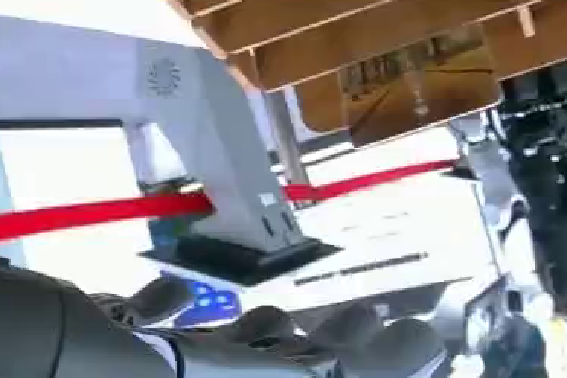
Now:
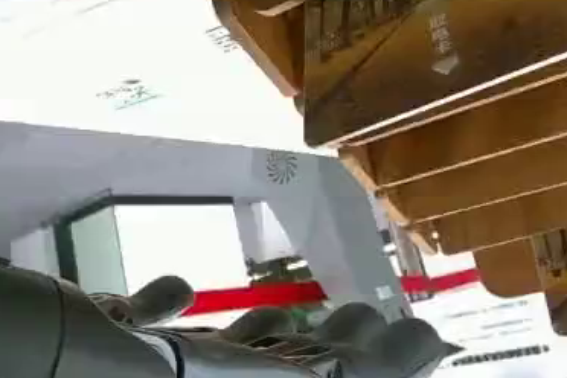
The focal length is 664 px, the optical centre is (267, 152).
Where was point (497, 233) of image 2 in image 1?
[309, 67]
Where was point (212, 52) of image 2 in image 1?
out of view
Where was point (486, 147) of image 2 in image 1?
out of view
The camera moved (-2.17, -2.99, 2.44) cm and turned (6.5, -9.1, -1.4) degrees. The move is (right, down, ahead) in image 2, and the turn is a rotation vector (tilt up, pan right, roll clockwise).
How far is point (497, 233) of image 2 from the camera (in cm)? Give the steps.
Match in image 1: (309, 67)
Lens distortion: small
Without the rotation = (309, 67) rotated by (-6.5, 9.1, 1.4) degrees = (417, 144)
Shift in y = 144 - 233 = -89 px
Pixels from centre = 144 - 152 = -8 px
Depth = (focal length * move down - pixels from centre * move ahead) / shift = (664 * (-2.99) - (-8) * 2.44) / (-89) = (-1985.36 - (-19.52)) / (-89) = -1965.84 / (-89) = 22.1 cm
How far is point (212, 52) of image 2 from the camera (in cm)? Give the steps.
Match in image 1: out of view, so can't triangulate
Depth by eye: about 25.3 cm
